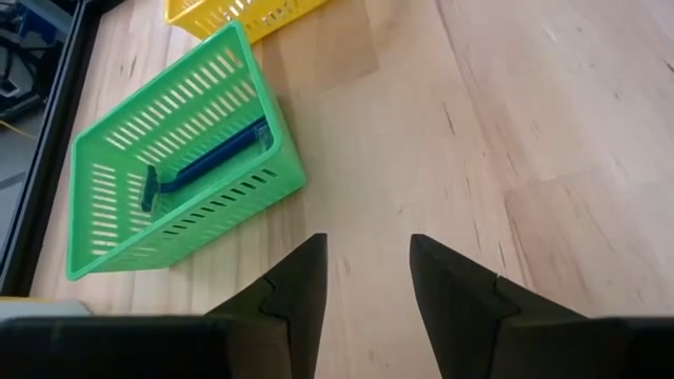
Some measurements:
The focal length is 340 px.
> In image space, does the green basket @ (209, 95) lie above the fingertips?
yes
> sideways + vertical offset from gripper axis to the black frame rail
left 293 millimetres / down 97 millimetres
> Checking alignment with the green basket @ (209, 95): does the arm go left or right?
left
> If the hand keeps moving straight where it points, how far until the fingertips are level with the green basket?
about 154 millimetres
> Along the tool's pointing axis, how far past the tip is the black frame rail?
about 164 millimetres
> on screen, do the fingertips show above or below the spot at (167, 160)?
below
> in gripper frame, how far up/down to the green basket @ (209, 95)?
up 38 millimetres
